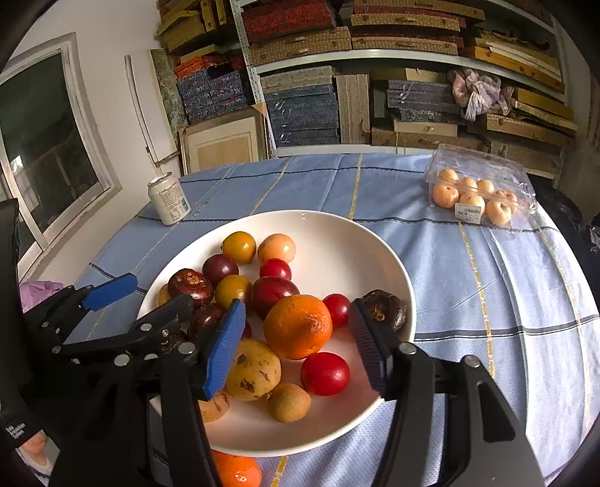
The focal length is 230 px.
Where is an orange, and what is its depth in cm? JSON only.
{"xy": [299, 327], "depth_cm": 13.6}
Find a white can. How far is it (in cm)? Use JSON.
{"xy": [165, 191], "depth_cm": 35.2}
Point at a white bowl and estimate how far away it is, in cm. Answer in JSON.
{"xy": [340, 256], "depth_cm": 23.8}
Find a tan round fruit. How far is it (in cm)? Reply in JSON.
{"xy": [288, 403], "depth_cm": 11.8}
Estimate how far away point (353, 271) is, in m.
0.22
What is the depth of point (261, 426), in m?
0.12
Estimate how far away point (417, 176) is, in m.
0.36
